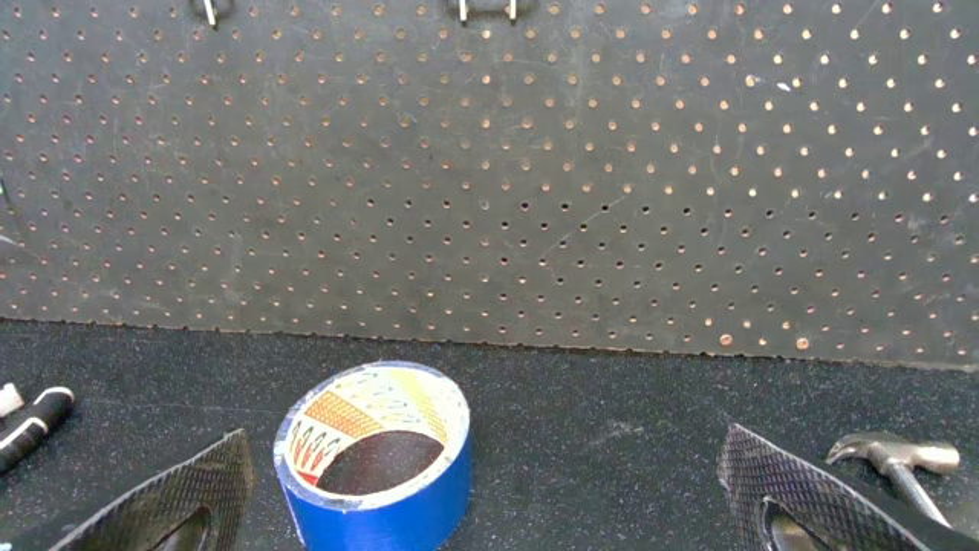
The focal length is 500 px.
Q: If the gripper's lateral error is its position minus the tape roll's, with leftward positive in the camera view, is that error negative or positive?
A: negative
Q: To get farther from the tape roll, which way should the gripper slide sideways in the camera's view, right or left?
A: right
